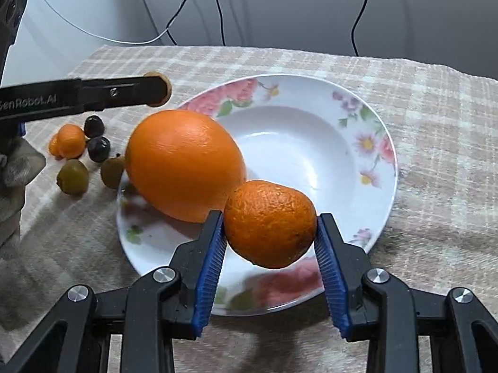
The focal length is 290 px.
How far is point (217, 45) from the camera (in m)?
0.58
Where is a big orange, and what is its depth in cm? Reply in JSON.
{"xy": [184, 163], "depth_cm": 14.6}
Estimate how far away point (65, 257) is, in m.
0.18
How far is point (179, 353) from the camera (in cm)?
12.7
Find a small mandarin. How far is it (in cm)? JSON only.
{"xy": [271, 222], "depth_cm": 10.1}
